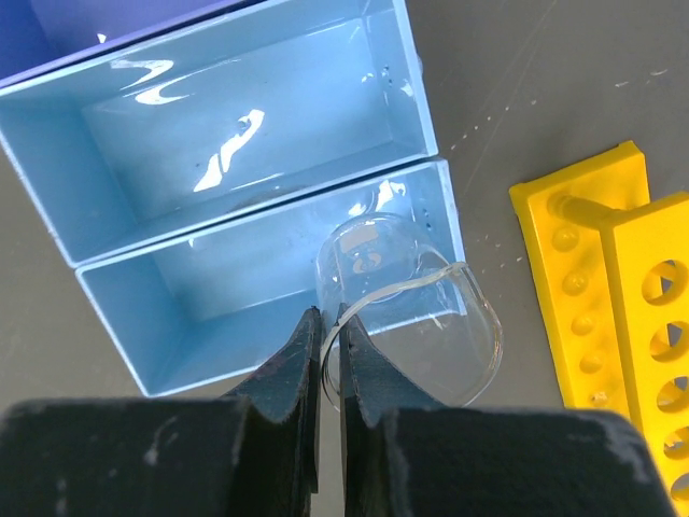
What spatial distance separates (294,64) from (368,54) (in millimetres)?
41

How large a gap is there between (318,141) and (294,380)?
0.597 ft

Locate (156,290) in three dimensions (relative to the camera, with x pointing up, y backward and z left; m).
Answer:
(-0.016, -0.245, 0.110)

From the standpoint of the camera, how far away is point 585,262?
0.866 feet

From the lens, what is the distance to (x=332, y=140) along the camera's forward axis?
242 mm

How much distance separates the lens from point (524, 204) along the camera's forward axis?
0.827ft

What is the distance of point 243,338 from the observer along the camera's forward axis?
23.8cm

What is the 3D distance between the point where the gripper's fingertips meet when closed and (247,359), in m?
0.088

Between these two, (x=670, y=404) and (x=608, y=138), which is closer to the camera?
(x=670, y=404)

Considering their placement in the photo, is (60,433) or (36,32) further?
(36,32)

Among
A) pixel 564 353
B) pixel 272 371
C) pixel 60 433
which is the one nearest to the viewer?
pixel 60 433

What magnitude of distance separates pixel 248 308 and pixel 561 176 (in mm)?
210

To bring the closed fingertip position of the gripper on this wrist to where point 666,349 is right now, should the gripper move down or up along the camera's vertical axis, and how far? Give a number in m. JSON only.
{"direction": "down", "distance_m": 0.023}

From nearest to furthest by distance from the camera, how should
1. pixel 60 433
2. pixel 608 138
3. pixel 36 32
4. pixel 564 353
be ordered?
pixel 60 433 < pixel 36 32 < pixel 608 138 < pixel 564 353

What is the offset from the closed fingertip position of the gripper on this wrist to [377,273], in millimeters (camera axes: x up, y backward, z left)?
(16, -25, -17)

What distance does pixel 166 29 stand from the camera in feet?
0.518

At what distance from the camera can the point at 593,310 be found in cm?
27.5

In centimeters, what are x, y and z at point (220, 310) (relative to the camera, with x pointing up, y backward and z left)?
(-3.1, -27.2, 8.0)

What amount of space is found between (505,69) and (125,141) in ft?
0.719

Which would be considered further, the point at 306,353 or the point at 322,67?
the point at 322,67

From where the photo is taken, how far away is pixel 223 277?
0.266 m

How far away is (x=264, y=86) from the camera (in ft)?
0.756

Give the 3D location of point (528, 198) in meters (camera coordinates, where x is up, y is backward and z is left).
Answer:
(0.037, -0.248, -0.108)

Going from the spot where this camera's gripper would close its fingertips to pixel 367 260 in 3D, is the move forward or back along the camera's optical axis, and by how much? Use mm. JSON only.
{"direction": "forward", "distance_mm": 29}

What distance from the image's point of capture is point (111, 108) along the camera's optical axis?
0.231m

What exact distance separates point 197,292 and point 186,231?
92 millimetres

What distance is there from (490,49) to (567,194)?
0.312 feet
